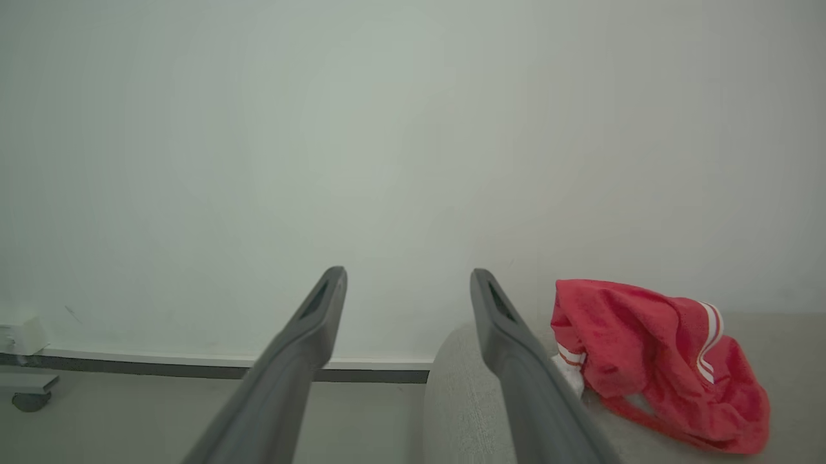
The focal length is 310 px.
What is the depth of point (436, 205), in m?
0.658
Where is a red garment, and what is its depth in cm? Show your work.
Pixel: (649, 337)
Edges: (647, 426), (676, 298)
Span in the image = √((676 - 647)² + (426 - 298)²) = 131 px
Real span ≈ 11.5 cm
Depth = focal length · real span / span in the image = 310 · 11.5 / 131 = 27.2 cm
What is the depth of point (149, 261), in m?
0.697
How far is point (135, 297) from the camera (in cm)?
72.6
